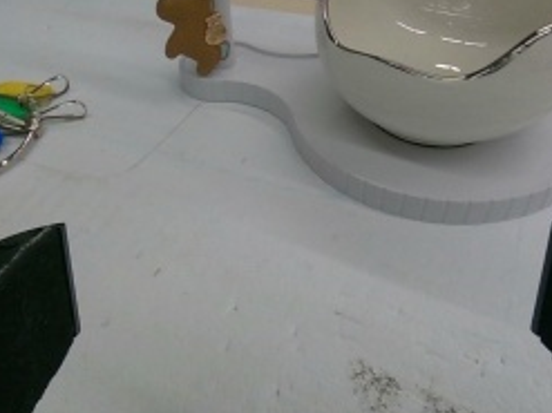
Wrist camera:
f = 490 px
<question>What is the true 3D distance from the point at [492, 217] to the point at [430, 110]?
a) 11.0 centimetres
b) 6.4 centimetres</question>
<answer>b</answer>
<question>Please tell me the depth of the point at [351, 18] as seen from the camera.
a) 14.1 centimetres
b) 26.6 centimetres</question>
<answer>b</answer>
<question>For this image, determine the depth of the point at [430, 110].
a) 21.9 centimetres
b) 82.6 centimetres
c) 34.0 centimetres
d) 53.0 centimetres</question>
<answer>a</answer>
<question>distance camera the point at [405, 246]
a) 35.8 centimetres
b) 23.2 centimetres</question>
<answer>b</answer>
